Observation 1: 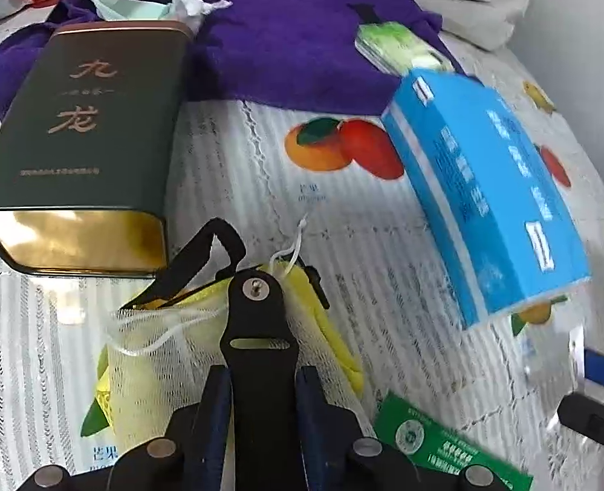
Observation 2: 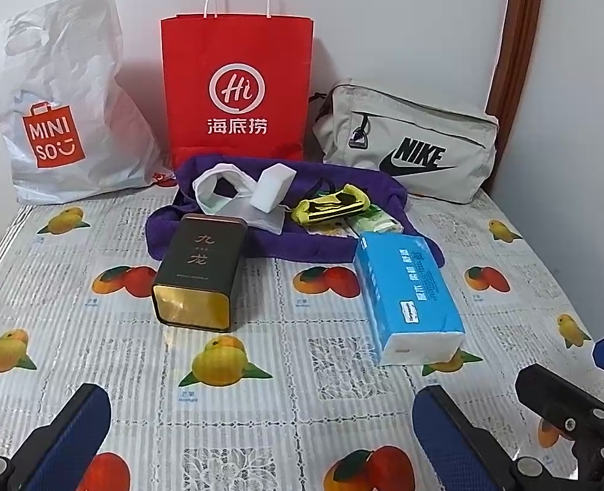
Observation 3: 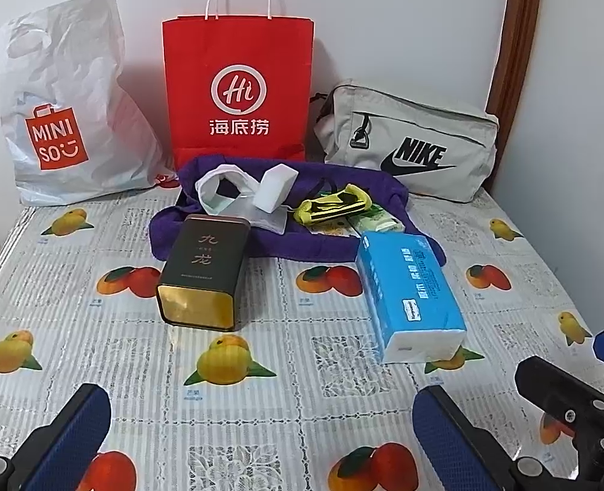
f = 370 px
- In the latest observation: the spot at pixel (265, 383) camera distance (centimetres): 33.3
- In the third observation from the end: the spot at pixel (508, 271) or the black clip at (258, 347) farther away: spot at pixel (508, 271)
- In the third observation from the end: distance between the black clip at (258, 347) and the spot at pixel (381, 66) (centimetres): 25.6
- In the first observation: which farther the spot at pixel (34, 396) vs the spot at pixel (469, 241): spot at pixel (469, 241)
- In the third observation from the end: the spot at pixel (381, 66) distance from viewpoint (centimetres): 28.0
